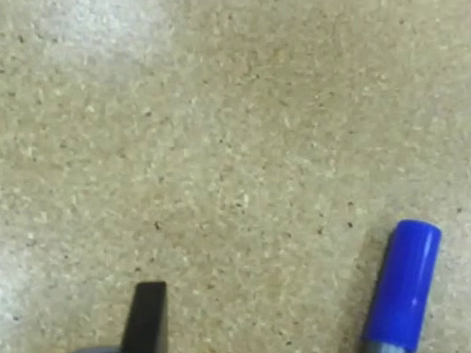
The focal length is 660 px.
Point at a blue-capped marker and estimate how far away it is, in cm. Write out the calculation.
Position in the image: (393, 328)
Opposite edges: (364, 329), (418, 342)
Size in pixels = sqrt((418 - 364)^2 + (342 - 329)^2) = 56 px
Actual size ≈ 1.8 cm
Depth = focal length * actual size / size in pixels = 660 * 1.8 / 56 = 21.2 cm
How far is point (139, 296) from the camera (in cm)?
14.5
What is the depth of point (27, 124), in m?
0.23
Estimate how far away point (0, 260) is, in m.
0.21
